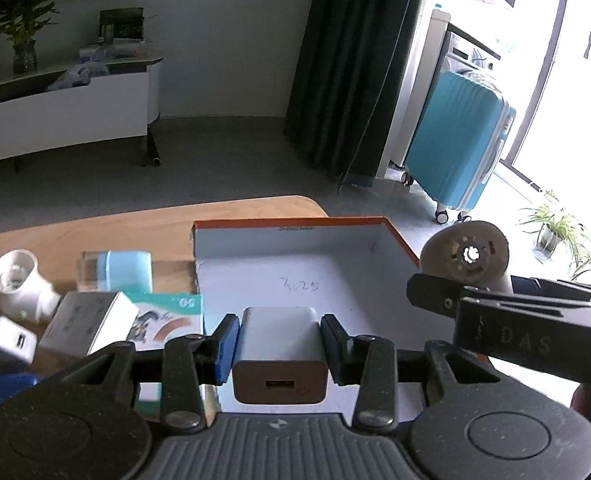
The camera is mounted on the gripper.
- Report the depth value at the spot at pixel (x=278, y=207).
[A] 0.443 meters
[B] 0.278 meters
[C] 0.704 meters
[D] 0.175 meters
- [A] 0.443 meters
- Report the depth value at the spot at pixel (x=322, y=97).
[A] 1.265 meters
[B] 0.665 meters
[C] 4.577 meters
[D] 2.406 meters
- [A] 1.265 meters
- Report the depth value at the spot at pixel (x=59, y=457).
[A] 0.039 meters
[B] 0.071 meters
- [A] 0.039 meters
